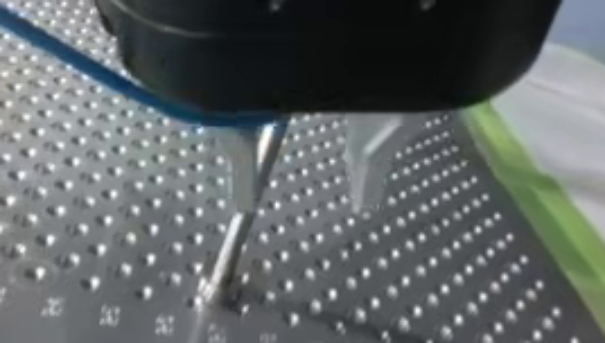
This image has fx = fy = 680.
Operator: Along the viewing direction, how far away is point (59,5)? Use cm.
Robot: 47.2cm
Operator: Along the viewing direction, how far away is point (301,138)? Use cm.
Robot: 41.6cm
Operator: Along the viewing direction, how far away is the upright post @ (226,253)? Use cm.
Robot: 26.2cm
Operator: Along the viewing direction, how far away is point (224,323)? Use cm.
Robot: 25.9cm
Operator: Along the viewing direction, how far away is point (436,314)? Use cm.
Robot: 31.0cm
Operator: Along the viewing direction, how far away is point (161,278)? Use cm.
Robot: 26.8cm
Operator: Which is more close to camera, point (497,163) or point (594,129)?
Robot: point (497,163)
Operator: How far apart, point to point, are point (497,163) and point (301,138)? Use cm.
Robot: 15.2cm
